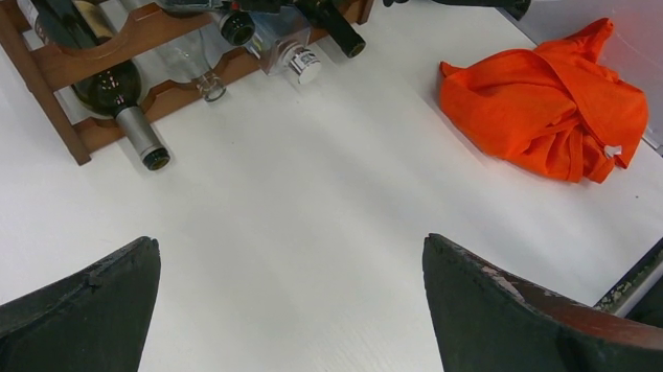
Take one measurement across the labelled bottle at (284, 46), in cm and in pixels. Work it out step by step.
Real size: about 6.4 cm
Edges: (256, 55), (309, 39)
Apparent size = sqrt((309 - 256)^2 + (55 - 39)^2) = 55 px
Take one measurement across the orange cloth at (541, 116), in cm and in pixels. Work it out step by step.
Real size: about 23.3 cm
Edges: (468, 136), (639, 90)
Apparent size = sqrt((639 - 468)^2 + (136 - 90)^2) = 177 px
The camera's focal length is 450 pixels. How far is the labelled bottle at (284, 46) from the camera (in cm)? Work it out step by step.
Distance from the camera = focal length * real size / apparent size = 450 * 6.4 / 55 = 52.4 cm
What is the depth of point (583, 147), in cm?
55.6
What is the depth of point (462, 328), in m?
0.11
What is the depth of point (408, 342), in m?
0.45
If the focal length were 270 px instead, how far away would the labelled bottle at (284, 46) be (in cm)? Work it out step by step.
Distance from the camera = focal length * real size / apparent size = 270 * 6.4 / 55 = 31.4 cm
